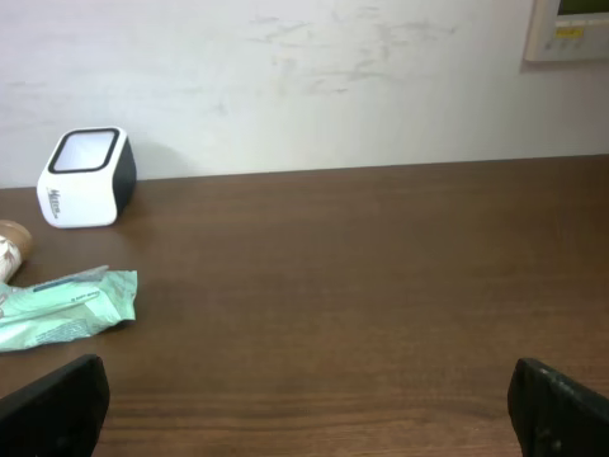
Could you estimate how far pixel (532, 335) is from the camera? (Unit: metres)

Approximately 0.324 m

Which would the camera see as farther away: pixel (310, 203) or pixel (236, 263)?

Pixel (310, 203)

I need to know which of pixel (349, 430) and pixel (239, 183) is farther from the camera.

Pixel (239, 183)

I'd like the distance from the camera to pixel (256, 246). (Unit: metres)

Approximately 0.452 m

